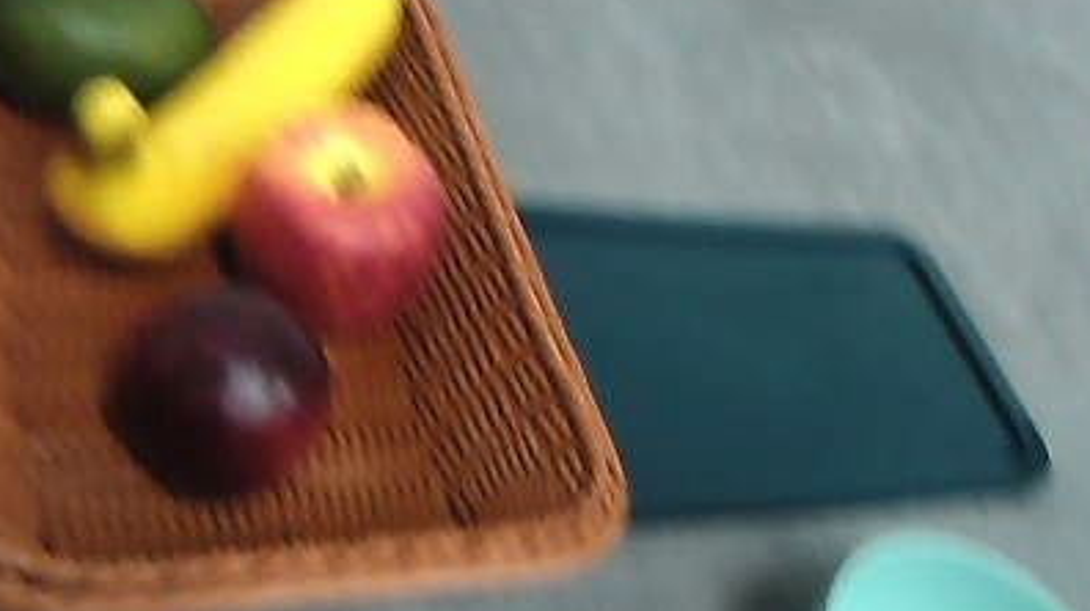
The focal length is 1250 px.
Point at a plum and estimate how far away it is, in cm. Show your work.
Location: (227, 386)
Endpoints: (147, 468), (295, 320)
Apparent span = √((295 - 147)² + (468 - 320)²) = 209 px
Physical span ≈ 6.2 cm
Depth = focal length × physical span / apparent span = 1250 × 6.2 / 209 = 37.1 cm
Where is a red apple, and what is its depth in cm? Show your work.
Location: (337, 213)
Endpoints: (269, 148), (413, 292)
Apparent span = √((413 - 269)² + (292 - 148)²) = 204 px
Physical span ≈ 6.3 cm
Depth = focal length × physical span / apparent span = 1250 × 6.3 / 204 = 38.6 cm
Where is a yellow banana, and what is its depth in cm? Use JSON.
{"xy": [232, 92], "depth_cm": 42.5}
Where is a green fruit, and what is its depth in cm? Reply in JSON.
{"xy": [81, 28], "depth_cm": 41.8}
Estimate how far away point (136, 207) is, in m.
0.373
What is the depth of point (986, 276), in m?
0.664
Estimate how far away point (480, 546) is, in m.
0.349
